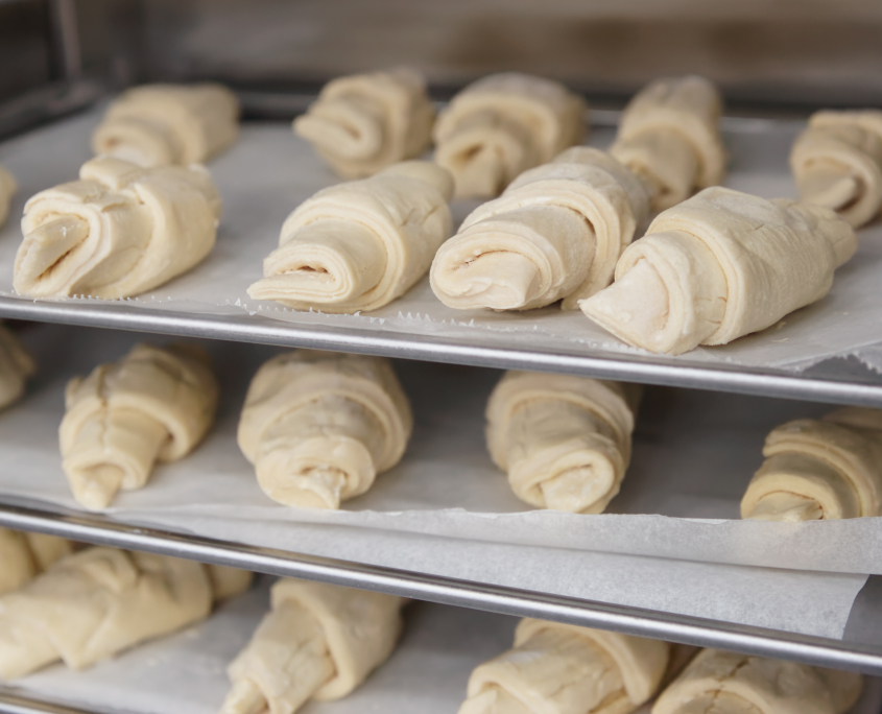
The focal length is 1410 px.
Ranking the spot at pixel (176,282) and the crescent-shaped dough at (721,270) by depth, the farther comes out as the spot at pixel (176,282).
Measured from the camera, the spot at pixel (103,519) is 63.9 cm away.
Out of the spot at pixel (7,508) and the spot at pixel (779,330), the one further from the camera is the spot at pixel (7,508).
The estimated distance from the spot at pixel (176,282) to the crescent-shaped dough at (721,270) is 24.6 cm.
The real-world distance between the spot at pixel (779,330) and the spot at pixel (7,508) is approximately 35.5 cm.
